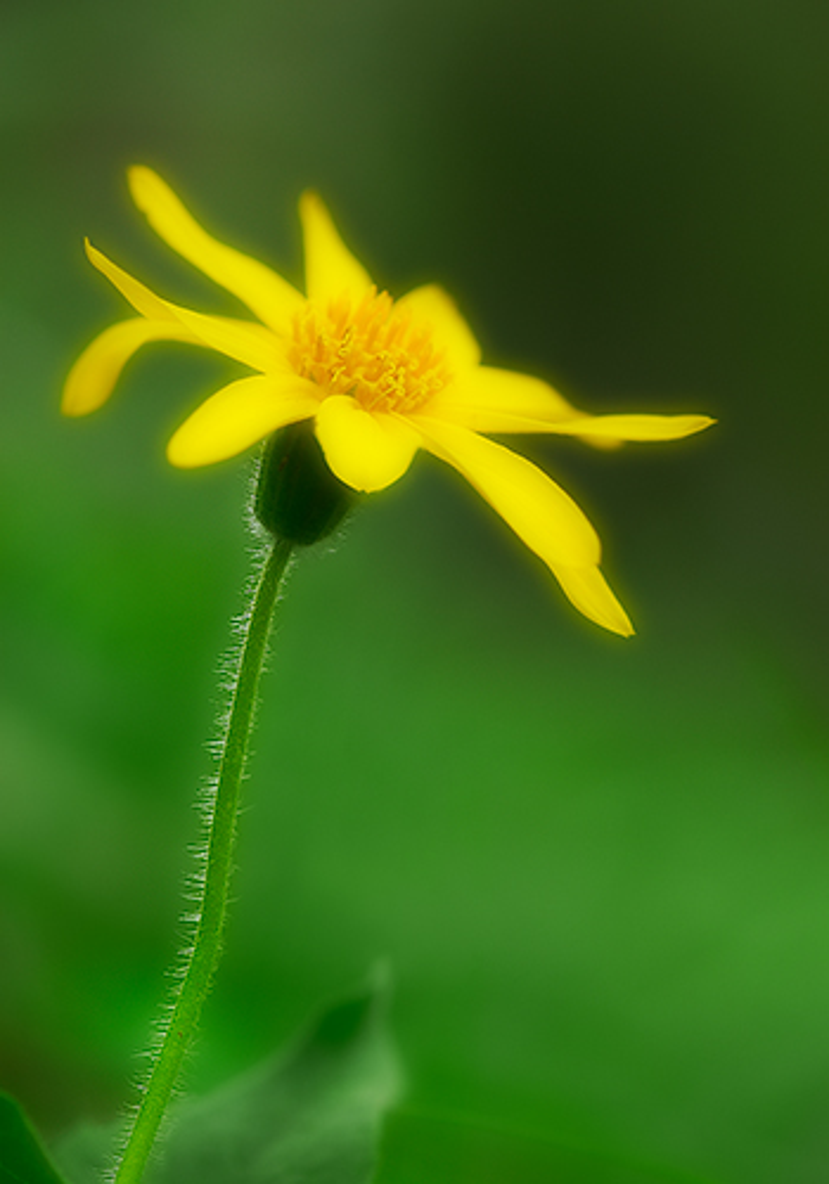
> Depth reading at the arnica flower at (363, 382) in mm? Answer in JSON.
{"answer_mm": 190}
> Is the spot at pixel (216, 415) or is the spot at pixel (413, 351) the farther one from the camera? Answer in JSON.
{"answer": "spot at pixel (413, 351)"}
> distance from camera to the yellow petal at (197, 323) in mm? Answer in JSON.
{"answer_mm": 177}
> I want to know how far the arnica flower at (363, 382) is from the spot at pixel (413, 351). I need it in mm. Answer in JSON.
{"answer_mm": 13}
